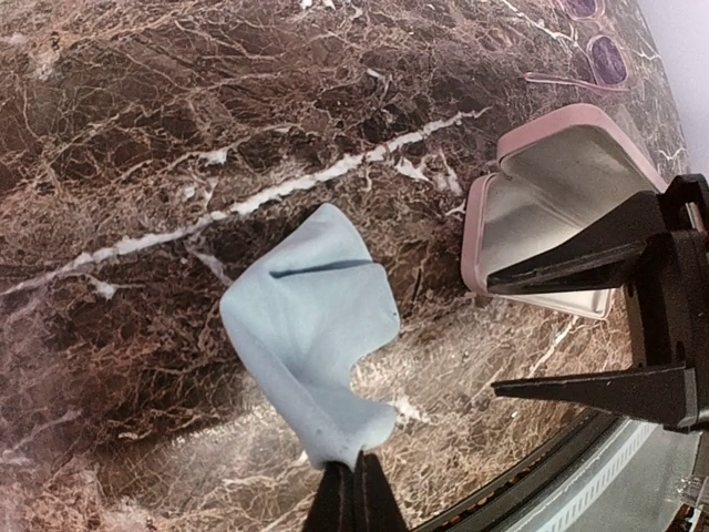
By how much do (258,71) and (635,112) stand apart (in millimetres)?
442

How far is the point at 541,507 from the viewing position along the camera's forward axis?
23.8cm

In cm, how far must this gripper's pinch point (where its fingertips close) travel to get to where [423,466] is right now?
12.1

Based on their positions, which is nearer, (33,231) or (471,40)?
(33,231)

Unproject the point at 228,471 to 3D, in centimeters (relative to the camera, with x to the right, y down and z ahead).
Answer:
(-5.2, 9.1, 14.7)

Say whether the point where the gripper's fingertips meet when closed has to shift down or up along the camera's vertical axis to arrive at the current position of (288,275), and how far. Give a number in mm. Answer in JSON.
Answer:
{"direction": "up", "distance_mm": 51}

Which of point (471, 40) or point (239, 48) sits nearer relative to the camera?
point (239, 48)

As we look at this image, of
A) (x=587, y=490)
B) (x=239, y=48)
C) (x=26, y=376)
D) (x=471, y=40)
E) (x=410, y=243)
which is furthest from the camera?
(x=587, y=490)

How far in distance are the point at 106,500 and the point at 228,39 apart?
8.55 inches

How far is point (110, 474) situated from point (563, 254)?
0.685ft

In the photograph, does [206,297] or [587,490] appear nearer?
[206,297]

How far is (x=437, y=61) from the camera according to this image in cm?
20.2

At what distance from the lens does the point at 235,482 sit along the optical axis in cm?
14.8

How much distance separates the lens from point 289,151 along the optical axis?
16.4cm

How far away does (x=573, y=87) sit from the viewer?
0.27 m

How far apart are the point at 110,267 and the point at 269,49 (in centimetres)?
12.2

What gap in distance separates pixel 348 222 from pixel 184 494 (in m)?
0.14

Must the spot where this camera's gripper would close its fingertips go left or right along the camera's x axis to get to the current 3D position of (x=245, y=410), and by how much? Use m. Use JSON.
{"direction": "left", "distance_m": 0.045}

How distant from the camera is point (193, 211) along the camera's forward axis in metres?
0.15

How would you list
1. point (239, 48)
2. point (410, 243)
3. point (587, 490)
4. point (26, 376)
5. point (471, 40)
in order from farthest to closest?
point (587, 490) → point (471, 40) → point (410, 243) → point (239, 48) → point (26, 376)

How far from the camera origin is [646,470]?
1.142 ft

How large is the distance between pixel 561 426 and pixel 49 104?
1.236ft

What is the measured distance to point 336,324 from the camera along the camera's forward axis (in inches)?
5.97

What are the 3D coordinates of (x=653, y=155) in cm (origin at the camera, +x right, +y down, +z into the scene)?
(38.9, -14.1, 35.7)

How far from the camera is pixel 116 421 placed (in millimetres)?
129

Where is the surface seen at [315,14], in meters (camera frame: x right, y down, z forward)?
(-0.016, -0.133, 0.170)

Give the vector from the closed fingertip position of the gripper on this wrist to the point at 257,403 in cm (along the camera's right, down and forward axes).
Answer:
(-4.0, 0.5, 6.2)
